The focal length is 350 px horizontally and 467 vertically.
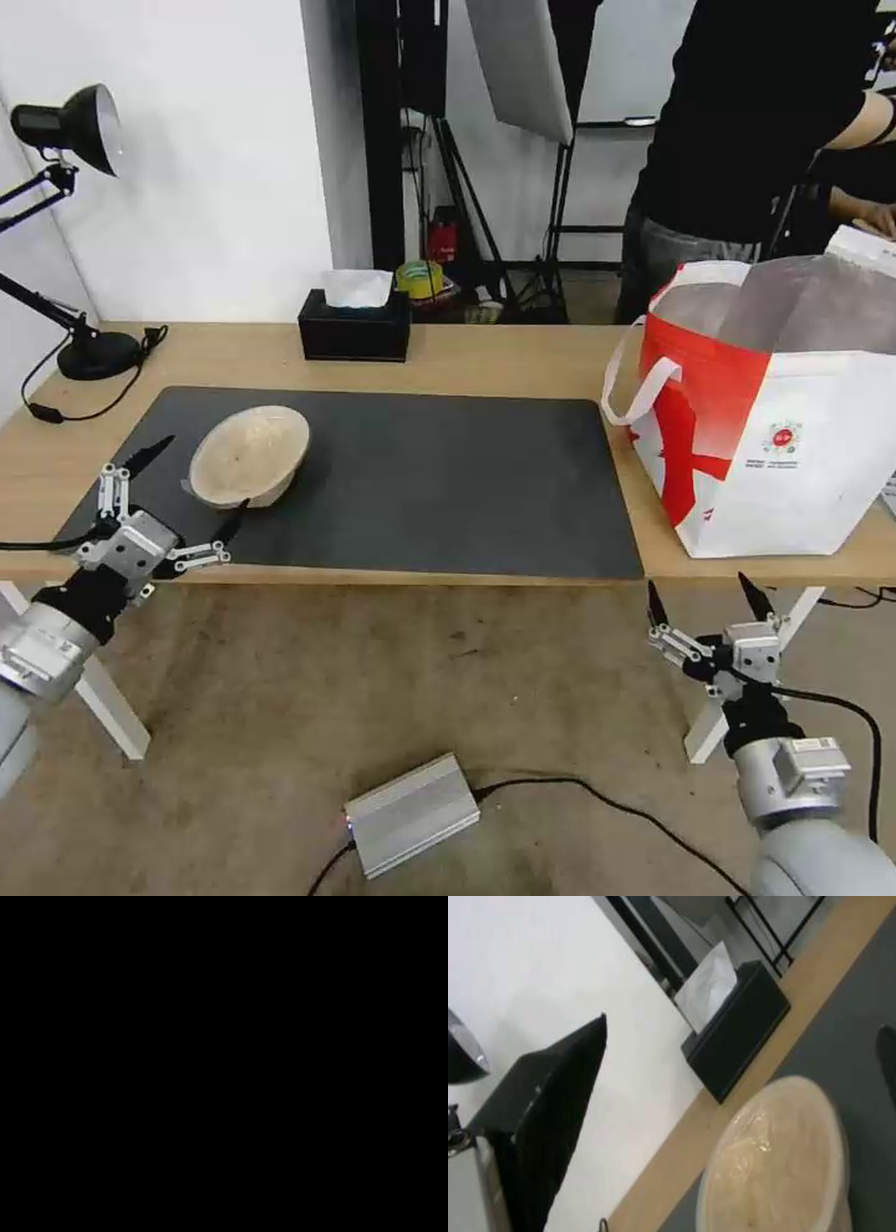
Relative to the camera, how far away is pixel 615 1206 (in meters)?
0.819

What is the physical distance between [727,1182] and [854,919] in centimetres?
49.4

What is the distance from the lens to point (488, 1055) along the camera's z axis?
0.768 m

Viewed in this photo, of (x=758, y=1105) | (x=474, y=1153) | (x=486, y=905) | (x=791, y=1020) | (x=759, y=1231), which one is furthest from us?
(x=486, y=905)

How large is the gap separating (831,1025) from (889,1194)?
25.0 cm

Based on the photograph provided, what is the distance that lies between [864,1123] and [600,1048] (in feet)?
0.971

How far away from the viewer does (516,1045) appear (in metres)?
0.771

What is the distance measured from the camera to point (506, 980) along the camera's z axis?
29.62 inches

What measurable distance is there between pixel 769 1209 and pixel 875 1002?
25.1 cm

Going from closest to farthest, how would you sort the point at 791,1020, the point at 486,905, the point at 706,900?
the point at 791,1020 → the point at 486,905 → the point at 706,900

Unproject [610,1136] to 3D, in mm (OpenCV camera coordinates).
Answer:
(-132, 120, 801)

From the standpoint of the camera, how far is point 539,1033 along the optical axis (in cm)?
76.9

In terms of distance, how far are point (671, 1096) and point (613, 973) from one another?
0.786 ft

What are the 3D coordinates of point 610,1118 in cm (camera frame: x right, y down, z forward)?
(-13.1, 8.8, 79.6)

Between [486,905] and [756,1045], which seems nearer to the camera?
[756,1045]

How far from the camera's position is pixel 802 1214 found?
302 mm

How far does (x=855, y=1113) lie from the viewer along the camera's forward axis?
1.124ft

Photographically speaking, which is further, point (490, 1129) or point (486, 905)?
point (486, 905)

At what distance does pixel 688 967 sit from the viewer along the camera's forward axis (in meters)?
0.911

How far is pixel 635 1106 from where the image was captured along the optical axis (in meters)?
0.797

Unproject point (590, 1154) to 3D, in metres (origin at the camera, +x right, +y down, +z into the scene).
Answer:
(-0.175, 0.148, 0.803)

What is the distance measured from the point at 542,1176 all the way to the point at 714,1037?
1.809 feet

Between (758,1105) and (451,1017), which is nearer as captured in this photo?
(758,1105)
